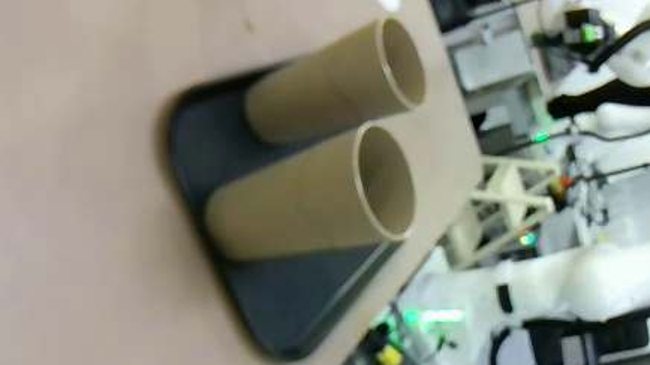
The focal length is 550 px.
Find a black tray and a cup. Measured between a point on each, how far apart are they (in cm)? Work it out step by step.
Black tray: pixel (291, 299), depth ≈ 50.8 cm
Cup: pixel (340, 195), depth ≈ 35.5 cm
Difference across the image ≈ 11.3 cm
Depth difference = 50.8 - 35.5 = 15.3 cm
Distance = √(difference across the image² + depth difference²) = √(11.3² + 15.3²) = 19.0 cm
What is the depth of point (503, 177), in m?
2.197
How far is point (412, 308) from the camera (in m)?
1.003
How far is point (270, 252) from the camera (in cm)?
41.9
